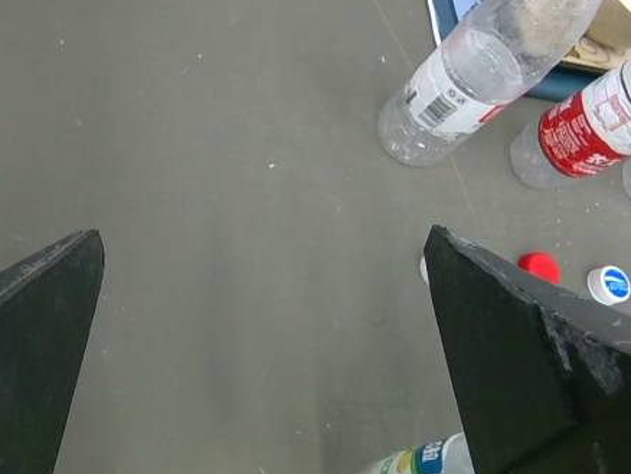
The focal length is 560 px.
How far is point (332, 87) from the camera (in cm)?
47.6
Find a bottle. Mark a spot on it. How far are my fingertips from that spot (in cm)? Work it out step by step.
Where the fingertips would meet: at (261, 242), depth: about 14.9 cm
Bottle: at (525, 28), depth: about 32.8 cm
Forward = object depth - fingertip depth = 32.8 - 14.9 = 17.9 cm
Right of the fingertips: about 15.6 cm
Down from the fingertips: about -10.2 cm
Distance = sqrt(forward^2 + right^2 + down^2) = sqrt(17.9^2 + 15.6^2 + (-10.2)^2) = 25.8 cm
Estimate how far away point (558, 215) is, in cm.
49.2
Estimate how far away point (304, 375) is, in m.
0.37
